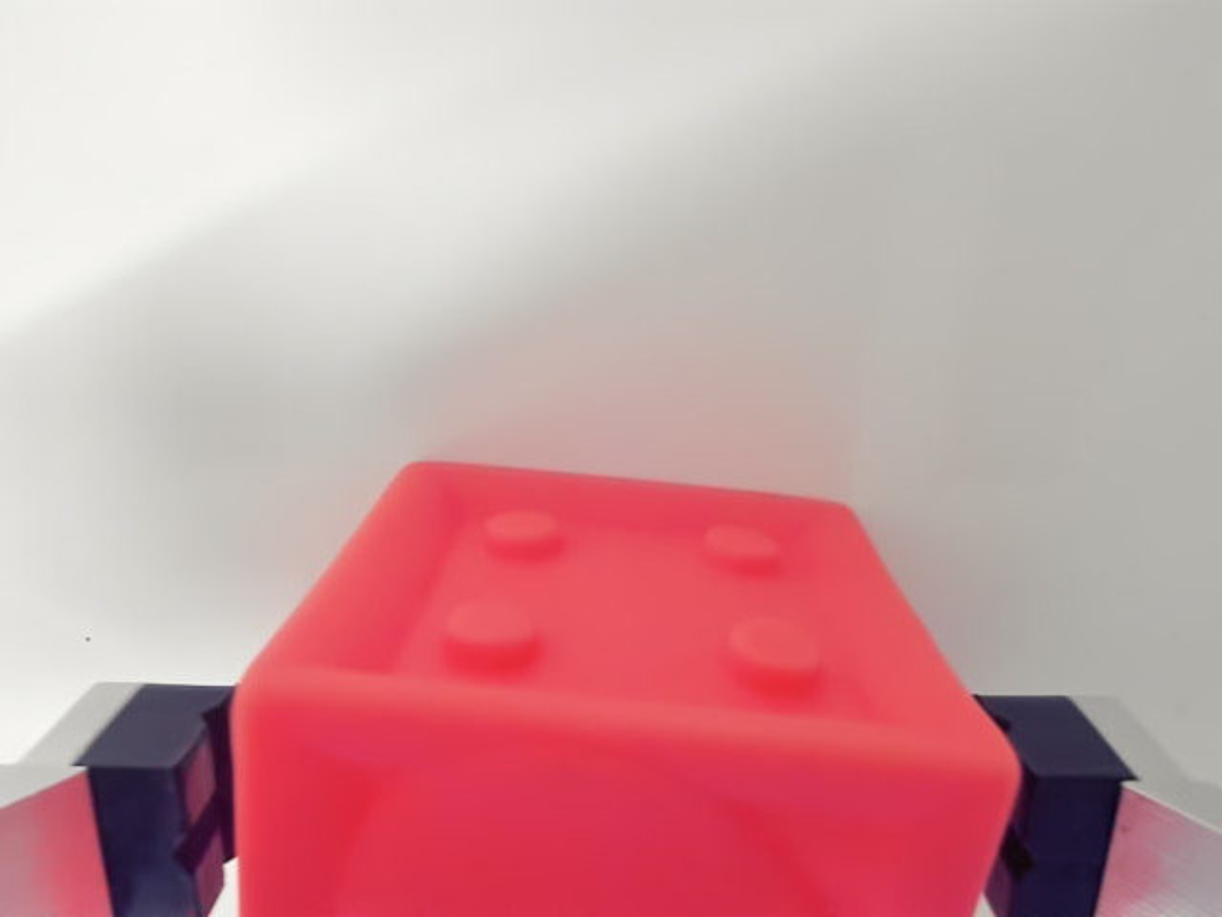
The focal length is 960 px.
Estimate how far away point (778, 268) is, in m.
0.10
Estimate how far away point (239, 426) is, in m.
0.11
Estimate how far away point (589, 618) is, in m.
0.08
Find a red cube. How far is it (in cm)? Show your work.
Pixel: (558, 696)
Endpoints: (239, 690), (963, 690)
Span in the image = 963 − 239 = 724 px
Actual span ≈ 5.4 cm
Depth = focal length × actual span ÷ span in the image = 960 × 5.4 ÷ 724 = 7.2 cm
